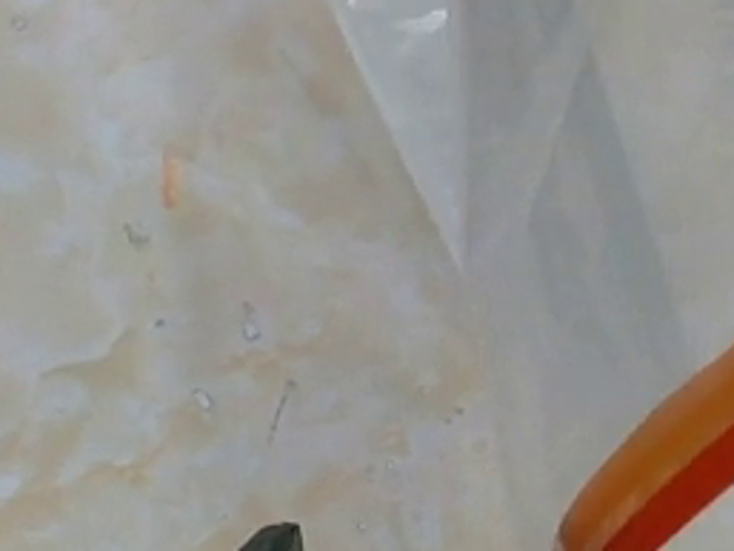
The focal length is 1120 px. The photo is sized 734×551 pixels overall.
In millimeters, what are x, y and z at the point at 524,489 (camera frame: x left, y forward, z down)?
(-48, 333, 65)

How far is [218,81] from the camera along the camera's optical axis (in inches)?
12.78

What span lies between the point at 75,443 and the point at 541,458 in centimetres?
13.9

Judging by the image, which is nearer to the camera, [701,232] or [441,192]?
[441,192]

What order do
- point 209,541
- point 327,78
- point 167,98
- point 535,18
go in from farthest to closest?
1. point 535,18
2. point 327,78
3. point 167,98
4. point 209,541

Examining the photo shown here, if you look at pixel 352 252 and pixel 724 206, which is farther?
pixel 724 206

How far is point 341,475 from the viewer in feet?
1.019

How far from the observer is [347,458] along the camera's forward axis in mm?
312

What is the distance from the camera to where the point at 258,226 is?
31.9 centimetres

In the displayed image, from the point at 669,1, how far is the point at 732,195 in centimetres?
7.2

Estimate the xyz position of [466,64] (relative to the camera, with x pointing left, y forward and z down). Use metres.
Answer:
(-0.032, 0.362, -0.066)

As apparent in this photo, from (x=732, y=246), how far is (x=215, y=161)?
18.4 centimetres

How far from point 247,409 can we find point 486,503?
7.9 centimetres

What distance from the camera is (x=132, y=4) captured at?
12.58 inches

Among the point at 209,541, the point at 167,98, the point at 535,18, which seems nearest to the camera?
the point at 209,541

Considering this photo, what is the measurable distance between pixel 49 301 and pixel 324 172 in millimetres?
88

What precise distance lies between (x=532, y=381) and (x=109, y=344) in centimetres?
12.9

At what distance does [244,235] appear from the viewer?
31.6 centimetres

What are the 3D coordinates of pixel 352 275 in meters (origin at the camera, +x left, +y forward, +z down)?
(0.004, 0.327, 0.001)

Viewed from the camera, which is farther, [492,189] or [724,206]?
[724,206]

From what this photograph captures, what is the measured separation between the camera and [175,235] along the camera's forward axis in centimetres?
30.8

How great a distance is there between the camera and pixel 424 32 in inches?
14.06

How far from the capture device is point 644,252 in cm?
37.1
